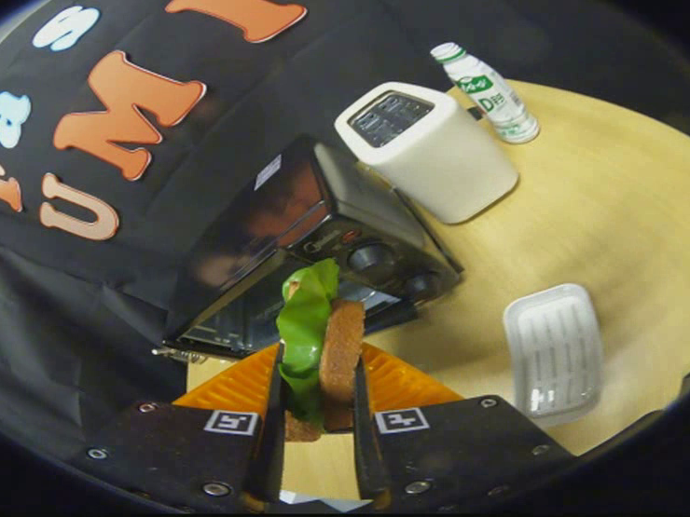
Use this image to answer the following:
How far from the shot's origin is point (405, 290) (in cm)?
27.0

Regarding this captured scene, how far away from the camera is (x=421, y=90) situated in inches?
10.28

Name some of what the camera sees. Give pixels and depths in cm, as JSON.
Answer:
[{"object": "orange tray", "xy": [407, 378], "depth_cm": 10.4}]

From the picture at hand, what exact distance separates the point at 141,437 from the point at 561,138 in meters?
0.44

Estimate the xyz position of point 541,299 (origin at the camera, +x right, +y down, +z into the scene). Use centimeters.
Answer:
(17.0, 4.3, 22.4)

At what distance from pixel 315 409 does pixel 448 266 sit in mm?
195

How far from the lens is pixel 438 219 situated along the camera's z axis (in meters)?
0.33

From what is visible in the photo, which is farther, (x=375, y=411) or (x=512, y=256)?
(x=512, y=256)

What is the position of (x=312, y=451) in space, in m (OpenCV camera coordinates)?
(-0.032, 0.275, 0.304)

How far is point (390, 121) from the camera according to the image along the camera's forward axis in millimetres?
276

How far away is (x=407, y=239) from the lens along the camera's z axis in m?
0.23

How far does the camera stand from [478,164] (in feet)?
0.88

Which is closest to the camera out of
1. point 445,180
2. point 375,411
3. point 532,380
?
point 375,411

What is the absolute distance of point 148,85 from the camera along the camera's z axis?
1.372ft

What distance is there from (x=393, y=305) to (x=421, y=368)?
0.08 meters

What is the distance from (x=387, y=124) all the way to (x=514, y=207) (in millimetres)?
168

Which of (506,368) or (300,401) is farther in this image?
(506,368)

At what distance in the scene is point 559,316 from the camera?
0.21m
